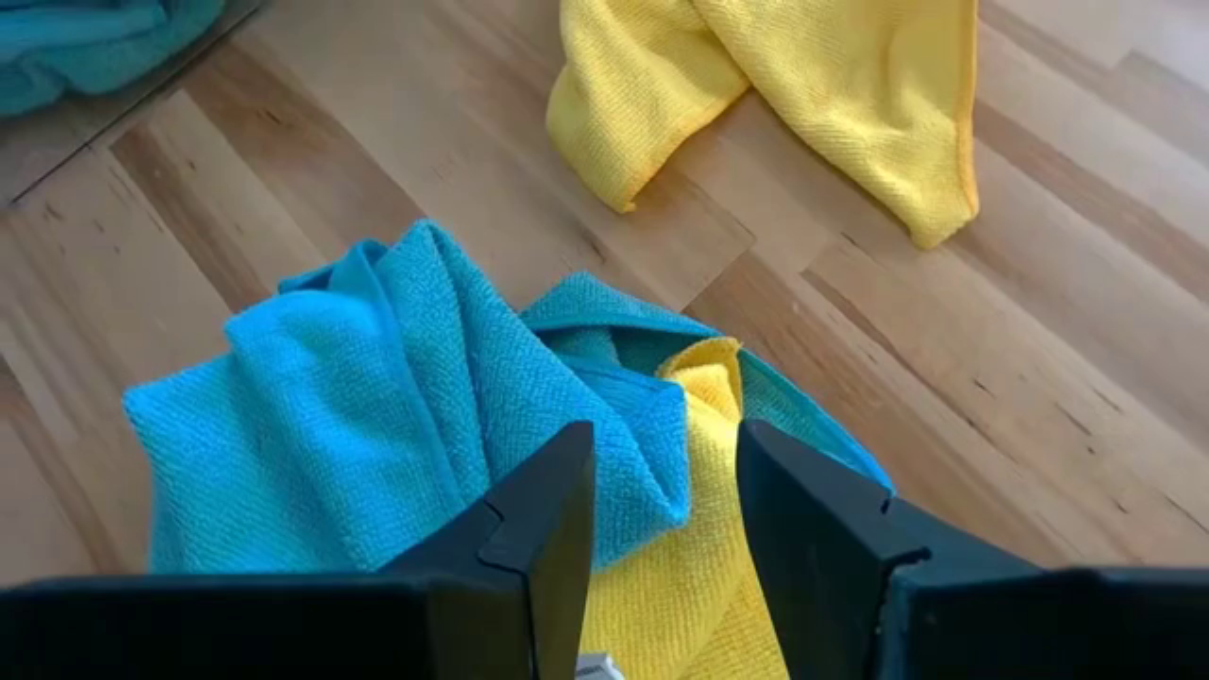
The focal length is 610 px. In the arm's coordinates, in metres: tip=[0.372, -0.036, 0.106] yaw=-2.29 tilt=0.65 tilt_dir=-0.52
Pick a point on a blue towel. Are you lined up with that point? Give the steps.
Blue towel: at (388, 388)
Going straight down, the gripper lands at: (688, 467)
Gap right in the image: about -0.081 m
Gap up in the image: about 0.022 m
Image right, in the arm's axes = (cos(yaw), sin(yaw)) = (cos(-2.29), sin(-2.29)) = (-0.659, -0.752)
Image up, in the arm's axes = (-sin(yaw), cos(yaw)) = (0.752, -0.659)
Move = gap right * image right + gap up * image up = -0.081 * (-0.659, -0.752) + 0.022 * (0.752, -0.659) = (0.070, 0.046) m
New position = tip + move = (0.372, -0.036) + (0.070, 0.046) = (0.442, 0.010) m
Distance to move = sqrt(0.070^2 + 0.046^2) = 0.084 m
Lined up (within 0.02 m)? 0.084 >= 0.02, so no
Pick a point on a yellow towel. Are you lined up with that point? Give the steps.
Yellow towel: at (858, 65)
Going straight down, the gripper lands at: (688, 467)
Gap right in the image: about 0.071 m
Gap up in the image: about 0.159 m
Image right, in the arm's axes = (cos(yaw), sin(yaw)) = (cos(-2.29), sin(-2.29)) = (-0.659, -0.752)
Image up, in the arm's axes = (-sin(yaw), cos(yaw)) = (0.752, -0.659)
Move = gap right * image right + gap up * image up = 0.071 * (-0.659, -0.752) + 0.159 * (0.752, -0.659) = (0.073, -0.158) m
New position = tip + move = (0.372, -0.036) + (0.073, -0.158) = (0.445, -0.194) m
Distance to move = sqrt(0.073^2 + (-0.158)^2) = 0.174 m
Lined up (within 0.02 m)? 0.174 >= 0.02, so no
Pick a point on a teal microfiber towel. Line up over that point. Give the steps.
Teal microfiber towel: at (82, 46)
Going straight down, the gripper lands at: (688, 467)
Gap right in the image: about -0.255 m
Gap up in the image: about 0.182 m
Image right, in the arm's axes = (cos(yaw), sin(yaw)) = (cos(-2.29), sin(-2.29)) = (-0.659, -0.752)
Image up, in the arm's axes = (-sin(yaw), cos(yaw)) = (0.752, -0.659)
Move = gap right * image right + gap up * image up = -0.255 * (-0.659, -0.752) + 0.182 * (0.752, -0.659) = (0.305, 0.072) m
New position = tip + move = (0.372, -0.036) + (0.305, 0.072) = (0.677, 0.036) m
Distance to move = sqrt(0.305^2 + 0.072^2) = 0.313 m
Already lined up (within 0.02 m)? 0.313 >= 0.02, so no
